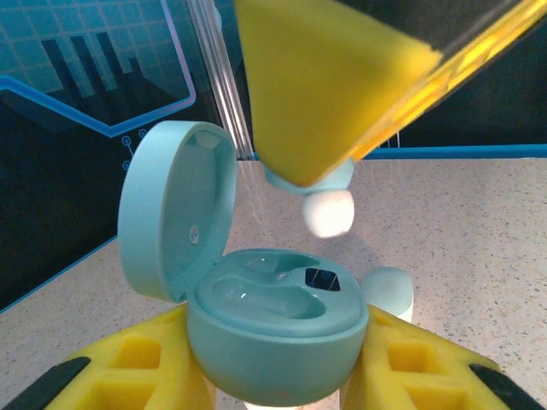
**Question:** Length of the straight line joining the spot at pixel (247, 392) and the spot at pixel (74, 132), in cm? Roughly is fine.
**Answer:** About 56 cm.

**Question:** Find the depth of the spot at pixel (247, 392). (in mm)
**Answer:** About 59 mm.

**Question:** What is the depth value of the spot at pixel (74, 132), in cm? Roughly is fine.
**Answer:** About 51 cm.

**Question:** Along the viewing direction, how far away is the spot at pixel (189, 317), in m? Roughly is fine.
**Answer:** About 0.07 m.

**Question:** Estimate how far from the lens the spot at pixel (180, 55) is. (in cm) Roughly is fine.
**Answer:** About 66 cm.

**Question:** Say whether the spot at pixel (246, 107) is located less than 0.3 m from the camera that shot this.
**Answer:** No.

